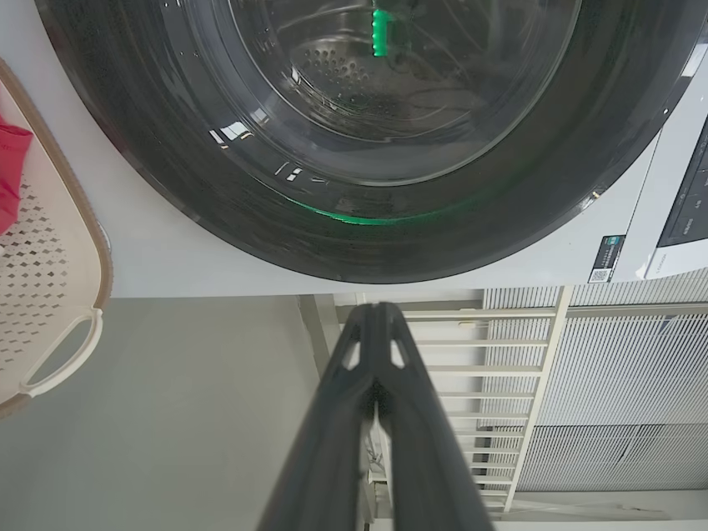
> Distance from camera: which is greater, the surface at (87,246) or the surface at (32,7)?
surface at (87,246)
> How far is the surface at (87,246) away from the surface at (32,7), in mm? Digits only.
238
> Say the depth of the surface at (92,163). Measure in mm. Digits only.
440
